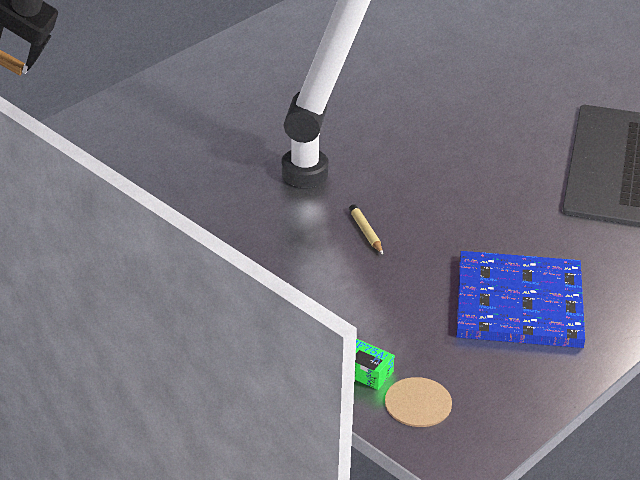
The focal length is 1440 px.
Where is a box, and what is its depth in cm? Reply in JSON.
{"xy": [520, 299], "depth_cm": 230.9}
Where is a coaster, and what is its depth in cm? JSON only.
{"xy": [418, 402], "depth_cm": 214.8}
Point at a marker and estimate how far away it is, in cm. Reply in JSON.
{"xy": [365, 227], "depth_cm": 245.4}
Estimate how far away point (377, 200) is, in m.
2.54
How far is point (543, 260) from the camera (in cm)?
238.7
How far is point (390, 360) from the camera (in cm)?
217.3
